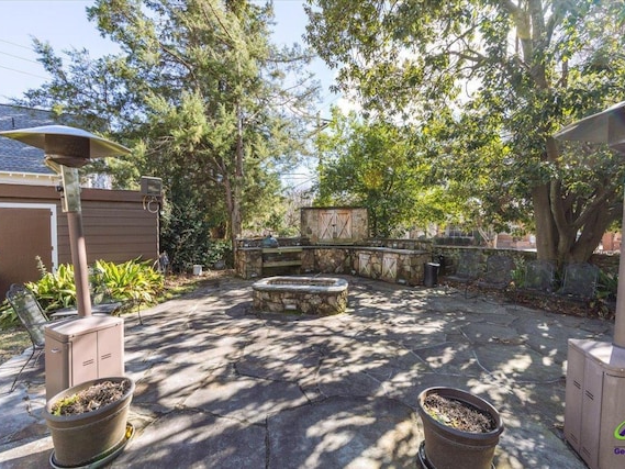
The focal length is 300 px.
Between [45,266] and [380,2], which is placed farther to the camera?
[45,266]

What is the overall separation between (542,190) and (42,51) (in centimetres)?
1501

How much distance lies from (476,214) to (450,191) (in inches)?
50.7

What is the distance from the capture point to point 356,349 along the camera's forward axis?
393 centimetres

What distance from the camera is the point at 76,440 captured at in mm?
1956

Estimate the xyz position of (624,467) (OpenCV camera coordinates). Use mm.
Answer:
(2006, 1497, 1865)

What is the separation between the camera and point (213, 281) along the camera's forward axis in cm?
879

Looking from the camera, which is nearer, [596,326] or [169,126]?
[596,326]

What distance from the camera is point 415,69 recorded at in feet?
21.6

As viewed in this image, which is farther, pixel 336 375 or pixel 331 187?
pixel 331 187

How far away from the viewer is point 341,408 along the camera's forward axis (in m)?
2.66

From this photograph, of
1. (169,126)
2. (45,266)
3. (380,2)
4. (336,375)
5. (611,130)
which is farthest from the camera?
(169,126)

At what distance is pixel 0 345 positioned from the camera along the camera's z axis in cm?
422

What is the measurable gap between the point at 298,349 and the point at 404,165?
8502 millimetres

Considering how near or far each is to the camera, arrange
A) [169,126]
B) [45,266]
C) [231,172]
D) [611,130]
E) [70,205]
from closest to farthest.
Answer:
[611,130] → [70,205] → [45,266] → [169,126] → [231,172]

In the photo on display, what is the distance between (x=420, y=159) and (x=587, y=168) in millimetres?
3687

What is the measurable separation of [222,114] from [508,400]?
10.7 m

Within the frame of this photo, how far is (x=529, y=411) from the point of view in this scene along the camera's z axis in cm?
262

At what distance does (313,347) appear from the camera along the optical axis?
13.1ft

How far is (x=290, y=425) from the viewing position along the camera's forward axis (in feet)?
7.95

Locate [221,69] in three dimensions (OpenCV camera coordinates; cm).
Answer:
(-306, -555, 1013)

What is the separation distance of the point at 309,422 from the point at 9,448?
2180 mm

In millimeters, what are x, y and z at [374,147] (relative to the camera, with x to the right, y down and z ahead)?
(2251, -3156, 10800)
